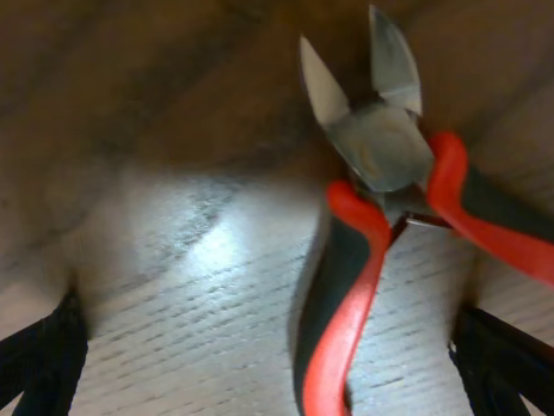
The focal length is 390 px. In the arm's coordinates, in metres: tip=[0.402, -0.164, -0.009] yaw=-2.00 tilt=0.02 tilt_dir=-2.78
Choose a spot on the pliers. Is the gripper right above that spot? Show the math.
Pliers: at (393, 160)
Spot straight below the gripper: (265, 333)
Offset right in the image ~ 0.021 m
Offset up in the image ~ 0.050 m
Image right, in the arm's axes = (cos(yaw), sin(yaw)) = (cos(-2.00), sin(-2.00)) = (-0.416, -0.909)
Image up, in the arm's axes = (-sin(yaw), cos(yaw)) = (0.909, -0.416)
Move = offset right * image right + offset up * image up = 0.021 * (-0.416, -0.909) + 0.050 * (0.909, -0.416) = (0.037, -0.040) m
Goal = tip + move = (0.402, -0.164) + (0.037, -0.040) = (0.439, -0.204) m
Distance to move = sqrt(0.037**2 + (-0.040)**2) = 0.054 m
Lined up (within 0.02 m)? 0.054 >= 0.02, so no
